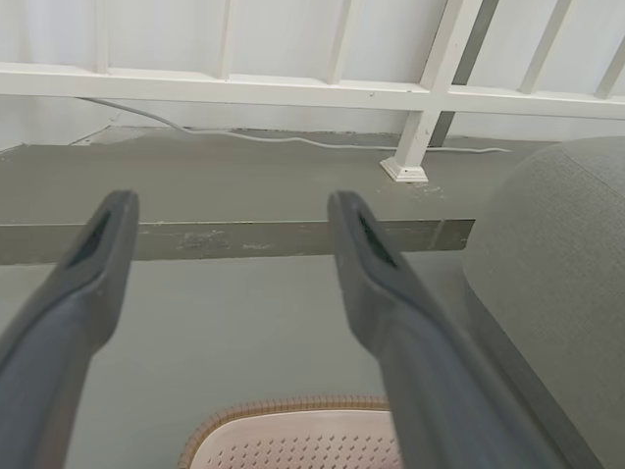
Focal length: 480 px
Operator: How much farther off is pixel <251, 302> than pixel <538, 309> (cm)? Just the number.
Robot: 12.2
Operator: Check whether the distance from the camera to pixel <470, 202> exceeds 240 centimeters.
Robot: No
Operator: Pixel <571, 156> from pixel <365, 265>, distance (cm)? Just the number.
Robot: 60.7
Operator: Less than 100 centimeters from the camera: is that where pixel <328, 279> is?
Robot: Yes
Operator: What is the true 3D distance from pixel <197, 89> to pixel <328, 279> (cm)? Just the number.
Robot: 37.1
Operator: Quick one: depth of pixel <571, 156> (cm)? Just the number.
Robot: 61.1
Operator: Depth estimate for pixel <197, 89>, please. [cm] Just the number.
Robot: 72.8
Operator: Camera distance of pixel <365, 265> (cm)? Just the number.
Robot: 8.6
